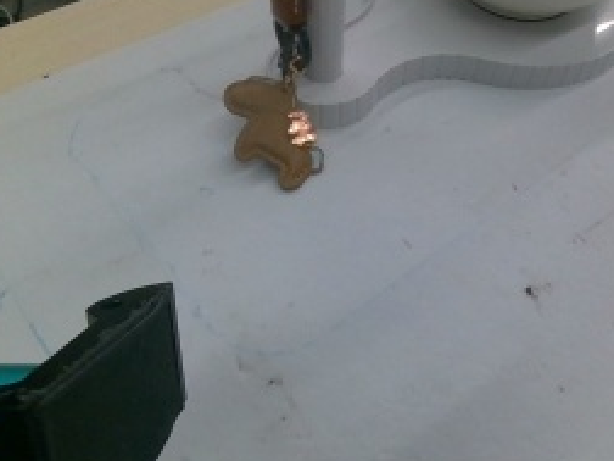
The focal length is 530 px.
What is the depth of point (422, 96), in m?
0.290
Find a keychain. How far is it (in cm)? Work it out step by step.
Location: (276, 137)
Edge pixels: (224, 95), (297, 87)
Span in the image = sqrt((297 - 224)^2 + (95 - 87)^2) = 73 px
True span ≈ 3.6 cm
Distance = focal length * true span / span in the image = 530 * 3.6 / 73 = 26.1 cm
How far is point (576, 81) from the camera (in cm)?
30.3
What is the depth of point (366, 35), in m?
0.293
